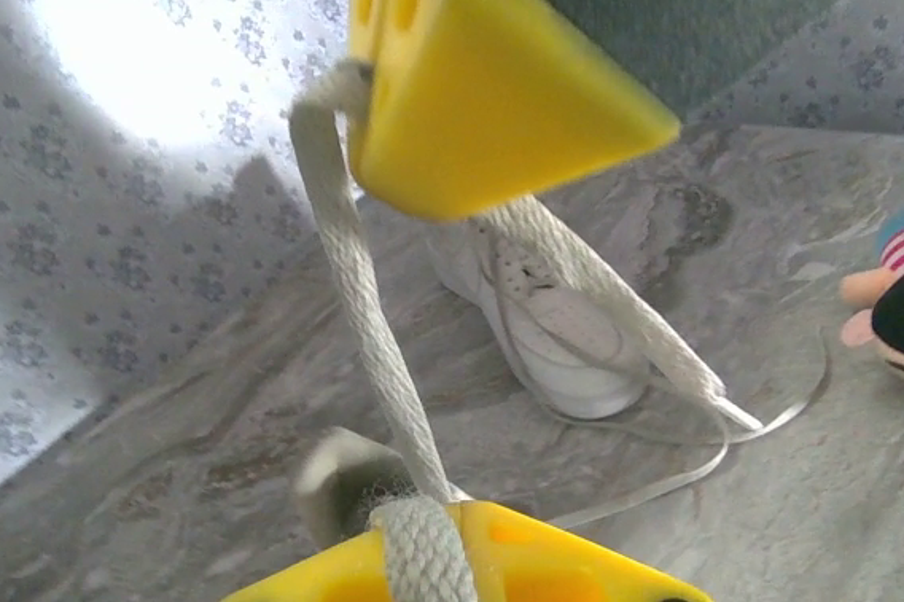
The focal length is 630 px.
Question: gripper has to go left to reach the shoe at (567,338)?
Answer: No.

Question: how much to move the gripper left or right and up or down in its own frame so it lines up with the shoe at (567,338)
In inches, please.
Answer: Right 3.1 inches, down 5.5 inches.

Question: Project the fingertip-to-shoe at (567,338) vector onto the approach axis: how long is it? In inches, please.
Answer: 12.5 inches.

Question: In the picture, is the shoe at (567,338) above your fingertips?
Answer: Yes.

